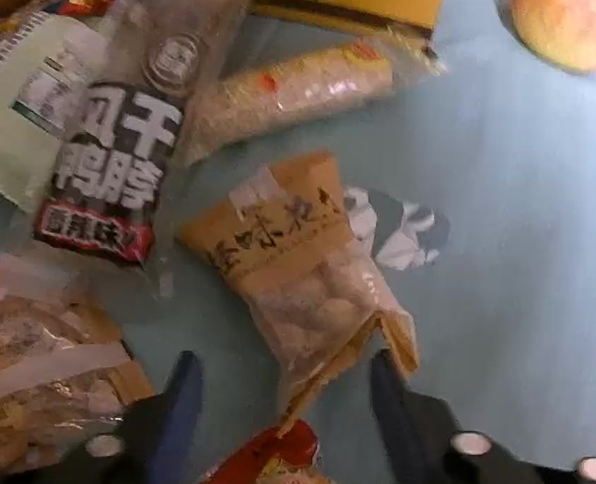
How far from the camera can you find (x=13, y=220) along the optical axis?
17.3cm

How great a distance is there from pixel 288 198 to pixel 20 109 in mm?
125

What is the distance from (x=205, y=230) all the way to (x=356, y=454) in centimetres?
9.4

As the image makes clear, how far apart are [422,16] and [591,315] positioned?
162mm

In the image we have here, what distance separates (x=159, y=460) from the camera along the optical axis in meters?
0.07

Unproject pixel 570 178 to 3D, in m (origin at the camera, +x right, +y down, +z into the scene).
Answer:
(0.131, -0.031, 0.179)

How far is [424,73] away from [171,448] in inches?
7.16

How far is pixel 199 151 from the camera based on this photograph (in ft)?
0.57

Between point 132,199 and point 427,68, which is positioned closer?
point 132,199

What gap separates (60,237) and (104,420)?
0.219 feet

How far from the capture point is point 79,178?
0.13 m

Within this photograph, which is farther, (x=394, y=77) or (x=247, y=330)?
(x=394, y=77)

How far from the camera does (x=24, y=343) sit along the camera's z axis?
5.06 inches

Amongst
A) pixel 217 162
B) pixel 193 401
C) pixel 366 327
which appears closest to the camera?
pixel 193 401

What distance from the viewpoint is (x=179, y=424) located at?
0.09 metres

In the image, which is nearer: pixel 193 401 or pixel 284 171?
pixel 193 401

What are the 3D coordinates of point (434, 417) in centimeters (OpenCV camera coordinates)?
(3.0, 3.8, 8.6)

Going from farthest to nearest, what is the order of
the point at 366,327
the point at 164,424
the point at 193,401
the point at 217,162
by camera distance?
the point at 217,162 > the point at 366,327 > the point at 193,401 > the point at 164,424

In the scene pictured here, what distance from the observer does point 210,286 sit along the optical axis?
0.528ft

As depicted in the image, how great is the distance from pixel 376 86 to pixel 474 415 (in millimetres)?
141

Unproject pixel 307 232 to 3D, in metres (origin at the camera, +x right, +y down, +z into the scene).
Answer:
(0.003, -0.003, 0.142)

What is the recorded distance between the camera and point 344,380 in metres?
0.14

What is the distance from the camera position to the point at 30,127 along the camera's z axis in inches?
6.20
